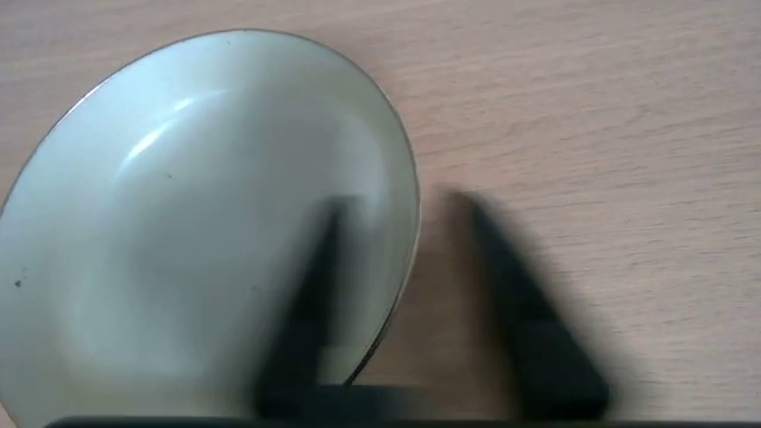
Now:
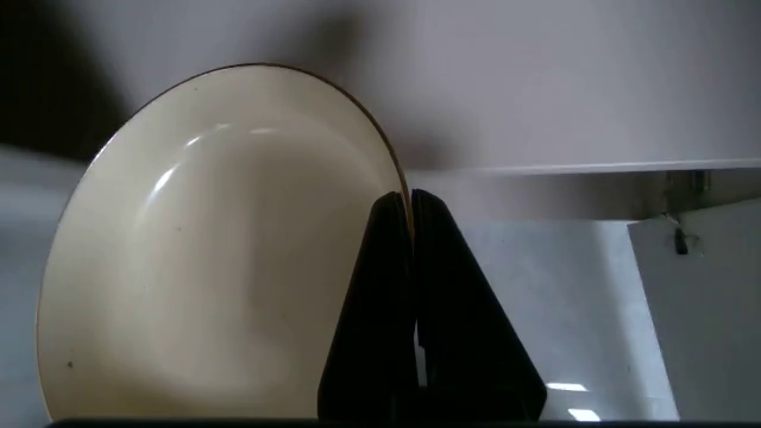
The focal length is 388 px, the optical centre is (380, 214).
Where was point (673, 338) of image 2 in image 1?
out of view
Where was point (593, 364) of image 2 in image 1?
out of view
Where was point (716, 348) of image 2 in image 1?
out of view
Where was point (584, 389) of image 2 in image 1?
out of view
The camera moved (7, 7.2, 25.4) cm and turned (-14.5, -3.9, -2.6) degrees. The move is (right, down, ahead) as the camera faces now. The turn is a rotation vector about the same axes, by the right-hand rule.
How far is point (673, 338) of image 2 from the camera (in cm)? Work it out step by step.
Same point in image 1: out of view, so can't triangulate
Depth ≈ 40.0 cm
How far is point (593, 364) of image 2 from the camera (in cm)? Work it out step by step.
Same point in image 1: out of view, so can't triangulate
Depth ≈ 53.7 cm
